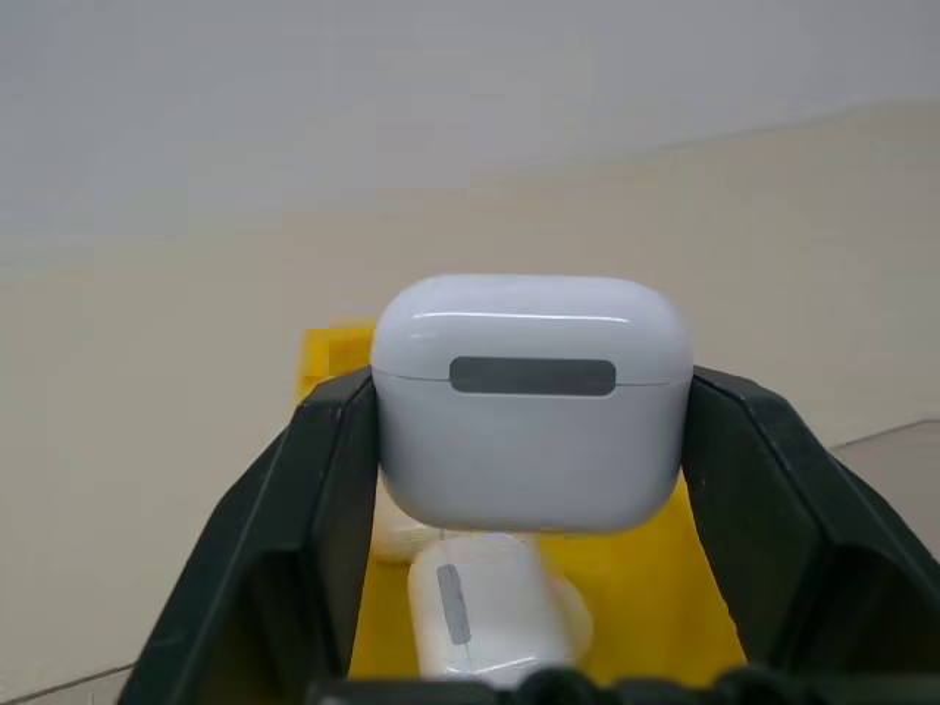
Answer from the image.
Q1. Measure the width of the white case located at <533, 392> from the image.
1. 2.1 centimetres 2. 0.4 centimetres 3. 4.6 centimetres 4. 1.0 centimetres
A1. 3.

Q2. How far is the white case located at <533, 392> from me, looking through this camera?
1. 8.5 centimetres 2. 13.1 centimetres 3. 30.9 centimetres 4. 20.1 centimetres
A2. 1.

